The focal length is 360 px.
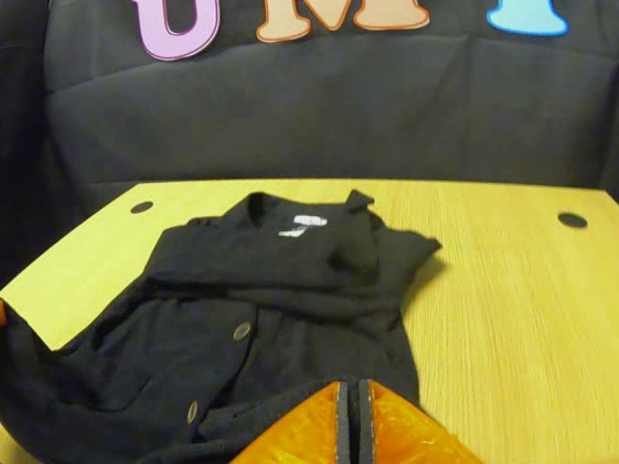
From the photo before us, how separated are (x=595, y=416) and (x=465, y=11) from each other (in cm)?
72.8

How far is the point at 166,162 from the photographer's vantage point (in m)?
0.88

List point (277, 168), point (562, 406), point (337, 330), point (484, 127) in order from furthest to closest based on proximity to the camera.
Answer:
point (277, 168)
point (484, 127)
point (337, 330)
point (562, 406)

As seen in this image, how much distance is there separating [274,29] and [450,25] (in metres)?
0.35

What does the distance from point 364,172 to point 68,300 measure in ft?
2.00

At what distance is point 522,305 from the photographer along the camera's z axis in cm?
32.2

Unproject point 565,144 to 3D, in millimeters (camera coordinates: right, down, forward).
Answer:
(487, -209, 563)

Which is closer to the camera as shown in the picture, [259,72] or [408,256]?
[408,256]

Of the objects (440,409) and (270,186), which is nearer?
(440,409)

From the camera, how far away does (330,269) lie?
0.38 metres

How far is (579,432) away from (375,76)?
2.295 feet

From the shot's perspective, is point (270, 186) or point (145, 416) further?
point (270, 186)

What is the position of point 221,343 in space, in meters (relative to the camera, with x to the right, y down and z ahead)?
(-0.084, 0.116, 0.319)

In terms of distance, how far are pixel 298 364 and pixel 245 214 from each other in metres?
0.30

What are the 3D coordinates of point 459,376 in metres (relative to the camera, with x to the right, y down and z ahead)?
(0.124, 0.135, 0.262)

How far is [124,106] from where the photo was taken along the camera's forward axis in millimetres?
829

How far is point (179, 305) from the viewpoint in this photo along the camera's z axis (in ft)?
1.25

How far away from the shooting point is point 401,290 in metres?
0.35

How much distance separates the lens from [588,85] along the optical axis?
490 mm

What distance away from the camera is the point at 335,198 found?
0.63 meters

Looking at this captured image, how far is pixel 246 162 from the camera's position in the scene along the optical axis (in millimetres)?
818

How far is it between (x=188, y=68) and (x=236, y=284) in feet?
2.14

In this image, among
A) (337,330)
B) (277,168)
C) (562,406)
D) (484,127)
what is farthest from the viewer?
(277,168)
